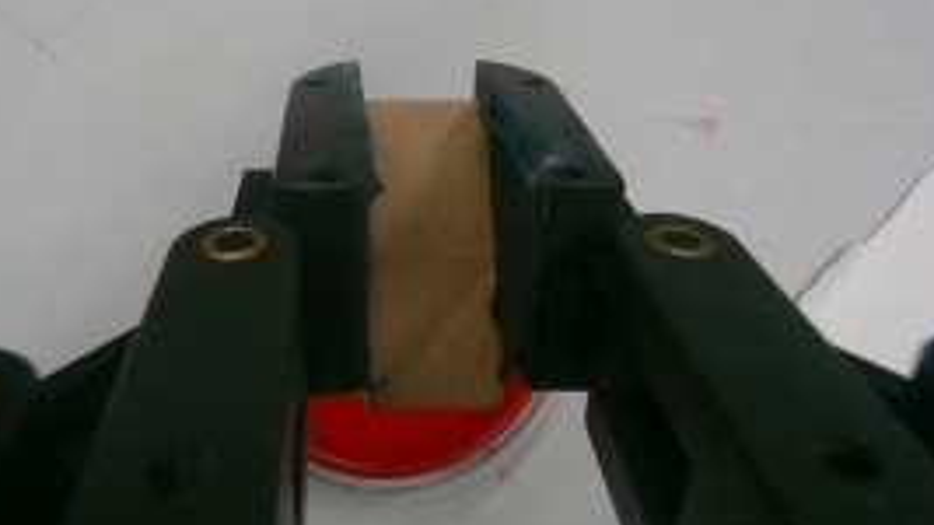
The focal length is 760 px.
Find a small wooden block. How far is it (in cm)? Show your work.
Pixel: (432, 260)
Edge pixels: (423, 104), (437, 408)
Span in pixels = √((437 − 423)² + (408 − 104)²) = 304 px
Actual span ≈ 3.9 cm
Distance from the camera = focal length × actual span / span in pixels = 760 × 3.9 / 304 = 9.8 cm
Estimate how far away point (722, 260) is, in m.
0.075
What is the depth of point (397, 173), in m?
0.099
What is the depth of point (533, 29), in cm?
21.0
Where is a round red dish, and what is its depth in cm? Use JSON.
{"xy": [379, 446], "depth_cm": 15.9}
